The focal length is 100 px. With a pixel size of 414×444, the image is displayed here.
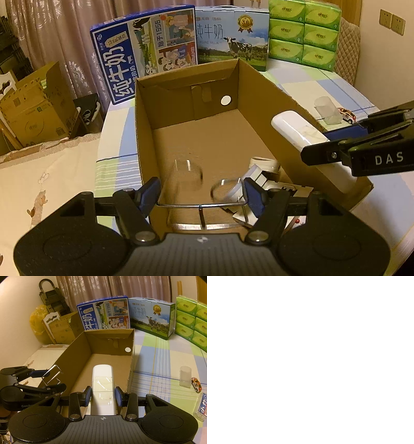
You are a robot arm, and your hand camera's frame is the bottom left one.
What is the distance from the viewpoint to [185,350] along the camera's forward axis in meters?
0.358

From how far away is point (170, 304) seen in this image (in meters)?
0.313

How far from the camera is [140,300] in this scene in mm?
414

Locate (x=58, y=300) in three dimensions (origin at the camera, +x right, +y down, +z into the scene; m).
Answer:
(-0.857, -1.252, 1.422)

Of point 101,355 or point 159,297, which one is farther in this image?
point 159,297

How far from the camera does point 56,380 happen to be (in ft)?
0.902

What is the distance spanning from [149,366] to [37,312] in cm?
158.1

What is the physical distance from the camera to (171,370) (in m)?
0.309

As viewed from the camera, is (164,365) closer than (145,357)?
Yes

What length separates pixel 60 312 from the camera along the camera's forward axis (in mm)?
1508

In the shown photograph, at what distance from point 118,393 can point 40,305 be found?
1720mm

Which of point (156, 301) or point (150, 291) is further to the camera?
point (150, 291)

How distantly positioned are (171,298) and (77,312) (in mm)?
1305

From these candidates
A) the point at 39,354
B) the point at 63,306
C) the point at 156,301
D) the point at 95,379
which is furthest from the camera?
the point at 63,306

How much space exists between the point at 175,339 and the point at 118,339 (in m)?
0.367

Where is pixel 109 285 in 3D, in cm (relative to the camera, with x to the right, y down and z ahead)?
(10.1, -116.6, 105.7)

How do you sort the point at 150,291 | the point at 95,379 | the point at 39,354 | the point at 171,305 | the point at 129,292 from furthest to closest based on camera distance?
the point at 39,354
the point at 129,292
the point at 150,291
the point at 171,305
the point at 95,379

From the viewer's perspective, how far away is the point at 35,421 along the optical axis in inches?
1.68

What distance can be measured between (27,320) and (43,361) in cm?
79.2

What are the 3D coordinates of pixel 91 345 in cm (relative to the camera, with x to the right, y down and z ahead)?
(-5.4, -9.1, 43.8)

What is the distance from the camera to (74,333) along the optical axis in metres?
1.126

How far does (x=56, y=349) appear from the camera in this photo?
120.1cm

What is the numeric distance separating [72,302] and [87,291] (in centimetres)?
41.8
